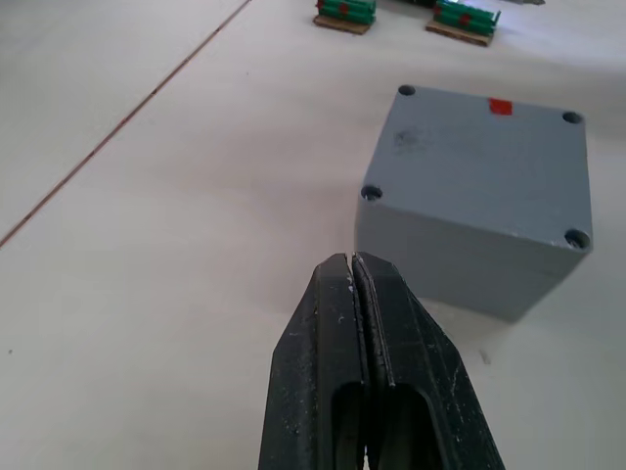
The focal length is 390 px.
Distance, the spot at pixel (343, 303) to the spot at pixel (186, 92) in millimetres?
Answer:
Estimated: 235 millimetres.
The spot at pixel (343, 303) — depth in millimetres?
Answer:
Around 72 millimetres.
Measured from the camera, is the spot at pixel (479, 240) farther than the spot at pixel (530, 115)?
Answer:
No.
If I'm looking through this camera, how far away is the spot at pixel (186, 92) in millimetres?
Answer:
Roughly 258 millimetres.
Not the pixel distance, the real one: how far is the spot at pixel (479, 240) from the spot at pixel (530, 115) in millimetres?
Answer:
My estimate is 67 millimetres.
